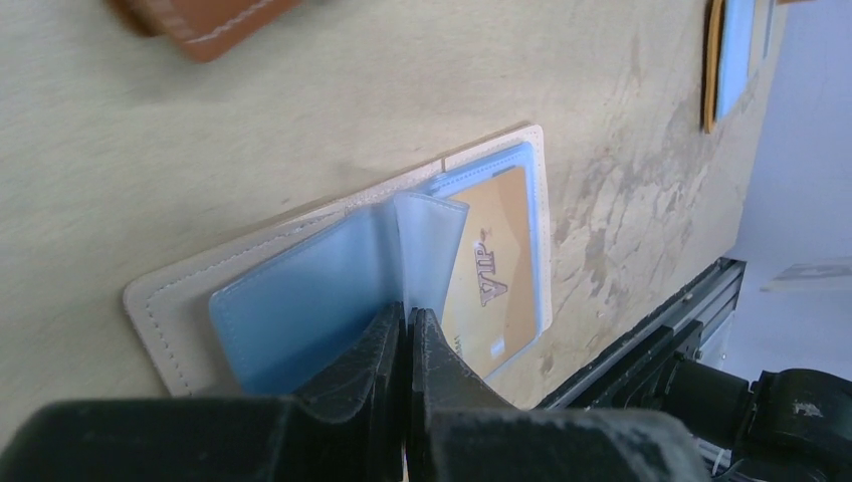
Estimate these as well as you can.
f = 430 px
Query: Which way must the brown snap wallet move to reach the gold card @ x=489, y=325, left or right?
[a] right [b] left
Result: a
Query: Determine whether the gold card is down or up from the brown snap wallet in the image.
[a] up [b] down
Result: b
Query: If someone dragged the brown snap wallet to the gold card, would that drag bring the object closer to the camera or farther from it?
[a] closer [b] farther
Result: b
